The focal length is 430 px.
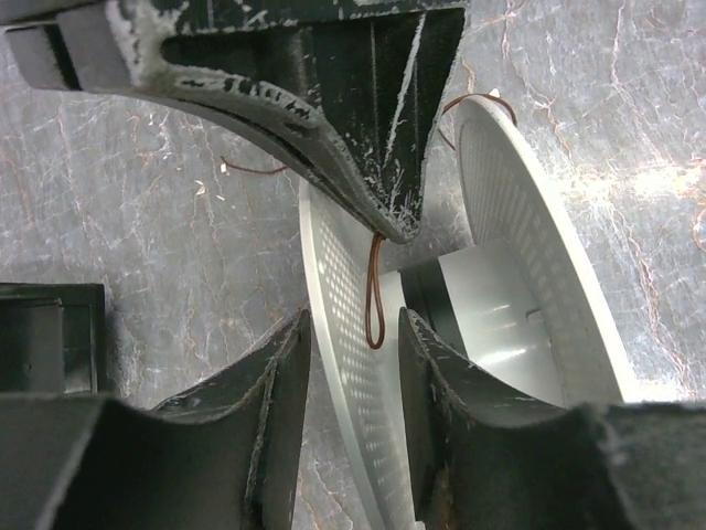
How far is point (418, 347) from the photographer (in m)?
0.108

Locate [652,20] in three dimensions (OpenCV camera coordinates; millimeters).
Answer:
(192, -161, 280)

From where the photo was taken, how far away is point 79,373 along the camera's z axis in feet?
0.984

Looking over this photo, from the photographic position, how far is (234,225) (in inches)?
12.80

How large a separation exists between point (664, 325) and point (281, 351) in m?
0.270

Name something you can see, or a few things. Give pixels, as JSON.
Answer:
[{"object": "cable", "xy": [373, 293]}, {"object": "spool", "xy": [530, 221]}]

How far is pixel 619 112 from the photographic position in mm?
281

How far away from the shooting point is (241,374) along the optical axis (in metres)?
0.089

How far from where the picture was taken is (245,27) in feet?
0.216

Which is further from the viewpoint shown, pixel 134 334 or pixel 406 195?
pixel 134 334

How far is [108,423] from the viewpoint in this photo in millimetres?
36

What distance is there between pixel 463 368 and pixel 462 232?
0.210m

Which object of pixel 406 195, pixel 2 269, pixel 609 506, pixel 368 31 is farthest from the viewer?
pixel 2 269

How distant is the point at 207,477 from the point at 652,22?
361 millimetres

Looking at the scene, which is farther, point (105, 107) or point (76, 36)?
point (105, 107)

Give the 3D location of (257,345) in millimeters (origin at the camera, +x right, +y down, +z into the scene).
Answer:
(-75, 58, 317)

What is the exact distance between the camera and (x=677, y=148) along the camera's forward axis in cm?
27.4

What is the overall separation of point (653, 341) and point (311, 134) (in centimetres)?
27.3
